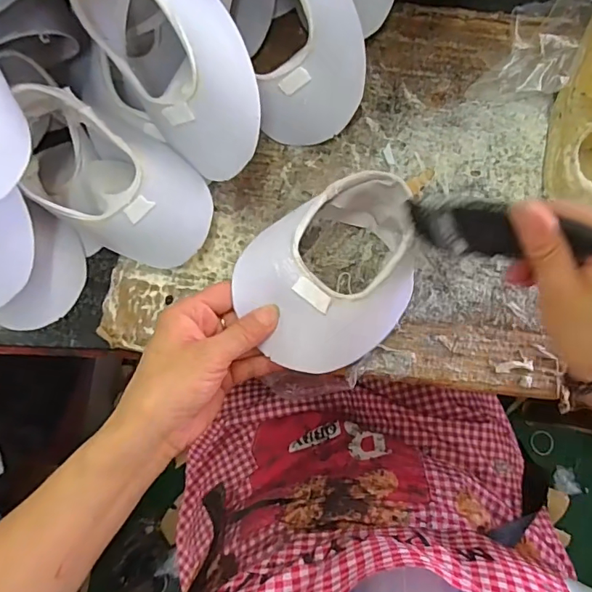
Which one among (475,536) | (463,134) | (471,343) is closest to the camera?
(475,536)

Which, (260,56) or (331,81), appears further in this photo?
(260,56)

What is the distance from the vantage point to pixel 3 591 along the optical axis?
0.27 m

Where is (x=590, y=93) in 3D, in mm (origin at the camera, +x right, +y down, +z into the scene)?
(226, -155, 338)

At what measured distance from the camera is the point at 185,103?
333 millimetres

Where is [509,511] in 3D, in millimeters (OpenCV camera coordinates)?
(194, 195, 399)

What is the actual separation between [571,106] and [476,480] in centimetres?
32.9

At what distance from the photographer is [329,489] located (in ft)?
1.33

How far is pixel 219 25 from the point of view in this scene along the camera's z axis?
31.4 centimetres

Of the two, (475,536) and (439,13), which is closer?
(475,536)

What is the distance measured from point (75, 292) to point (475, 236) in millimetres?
312

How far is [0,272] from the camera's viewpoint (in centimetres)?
35.7

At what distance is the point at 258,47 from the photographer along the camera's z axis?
419mm

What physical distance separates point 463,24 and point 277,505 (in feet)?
1.47

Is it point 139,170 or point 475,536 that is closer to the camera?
point 475,536

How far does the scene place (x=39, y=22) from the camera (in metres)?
0.38

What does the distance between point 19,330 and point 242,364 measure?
0.629 feet

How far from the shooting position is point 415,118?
394 millimetres

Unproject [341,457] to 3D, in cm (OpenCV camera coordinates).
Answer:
(4.7, 15.5, 44.7)

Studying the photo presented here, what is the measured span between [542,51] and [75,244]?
16.16 inches

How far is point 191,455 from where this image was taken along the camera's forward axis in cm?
55.7

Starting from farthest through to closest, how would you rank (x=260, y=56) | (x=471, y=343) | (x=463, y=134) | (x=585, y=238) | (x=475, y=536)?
1. (x=260, y=56)
2. (x=463, y=134)
3. (x=471, y=343)
4. (x=475, y=536)
5. (x=585, y=238)
